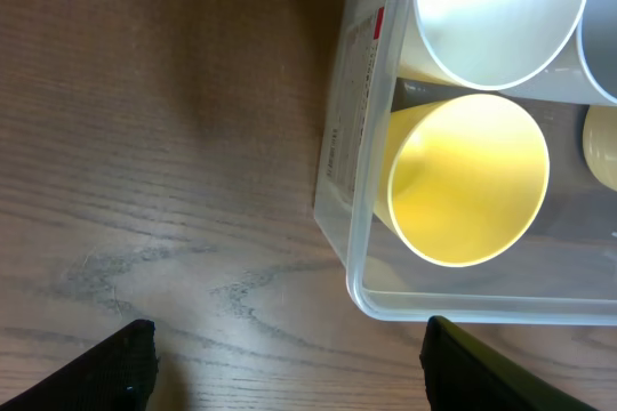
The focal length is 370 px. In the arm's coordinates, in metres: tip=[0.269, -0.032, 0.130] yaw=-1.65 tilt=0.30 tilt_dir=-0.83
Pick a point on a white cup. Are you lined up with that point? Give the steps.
White cup: pixel (480, 43)
Where the gripper would land: (232, 205)
Offset right in the image ≈ 0.098 m
Offset up in the image ≈ 0.086 m
Image right, in the arm's axes = (cos(yaw), sin(yaw)) = (cos(-1.65), sin(-1.65)) = (-0.079, -0.997)
Image up, in the arm's axes = (-sin(yaw), cos(yaw)) = (0.997, -0.079)
Move = offset right * image right + offset up * image up = 0.098 * (-0.079, -0.997) + 0.086 * (0.997, -0.079) = (0.078, -0.104) m
New position = tip + move = (0.269, -0.032) + (0.078, -0.104) = (0.347, -0.136) m
Length of the move = sqrt(0.078^2 + (-0.104)^2) = 0.130 m
Lined up (within 0.02 m)? 0.130 >= 0.02, so no
